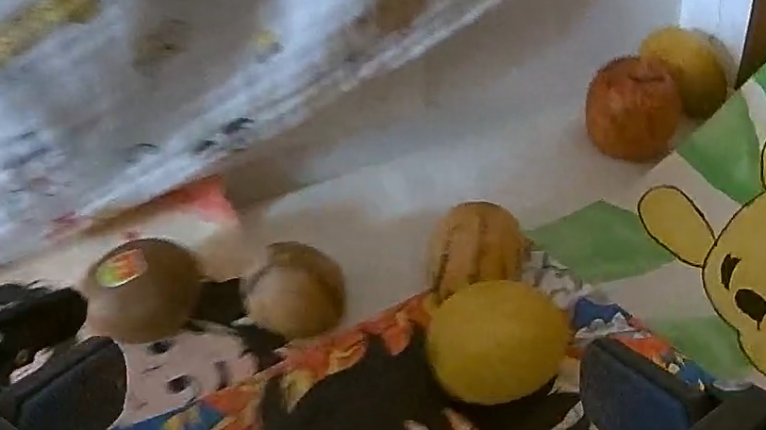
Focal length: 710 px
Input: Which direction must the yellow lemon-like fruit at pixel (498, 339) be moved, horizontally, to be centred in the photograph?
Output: left
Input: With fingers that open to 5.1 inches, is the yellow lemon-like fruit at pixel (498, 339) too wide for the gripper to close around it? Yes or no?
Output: no
